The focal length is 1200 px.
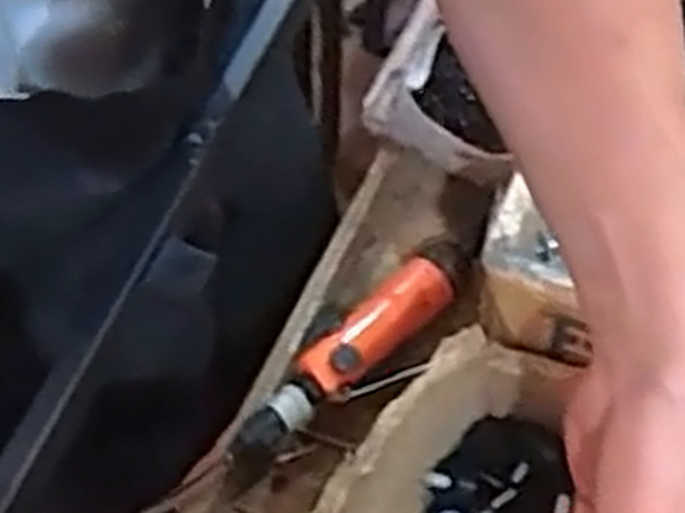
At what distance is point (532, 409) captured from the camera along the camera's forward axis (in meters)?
0.72

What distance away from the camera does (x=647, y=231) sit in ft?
1.50

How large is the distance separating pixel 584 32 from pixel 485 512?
0.34 meters

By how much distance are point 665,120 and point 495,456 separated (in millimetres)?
307

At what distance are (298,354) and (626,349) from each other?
376 millimetres

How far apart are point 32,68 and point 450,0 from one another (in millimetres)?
174

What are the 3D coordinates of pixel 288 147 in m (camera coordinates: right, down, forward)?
(-0.039, -0.081, 0.894)

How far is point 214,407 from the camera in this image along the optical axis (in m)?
1.07

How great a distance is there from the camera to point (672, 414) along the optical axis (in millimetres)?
445

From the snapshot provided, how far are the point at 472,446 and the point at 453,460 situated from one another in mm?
14

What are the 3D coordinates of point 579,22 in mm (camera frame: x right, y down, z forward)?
(93, -92, 460)

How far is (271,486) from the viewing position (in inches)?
31.49

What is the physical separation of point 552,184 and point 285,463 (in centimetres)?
38.1

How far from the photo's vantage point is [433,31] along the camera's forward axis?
0.82 metres

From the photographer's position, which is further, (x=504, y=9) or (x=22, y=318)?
(x=22, y=318)

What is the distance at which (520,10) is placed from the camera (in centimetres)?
46.9

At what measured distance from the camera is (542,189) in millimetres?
497

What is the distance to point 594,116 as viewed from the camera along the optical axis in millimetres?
464

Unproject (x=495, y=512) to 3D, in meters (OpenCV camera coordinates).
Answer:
(0.091, 0.150, 0.703)
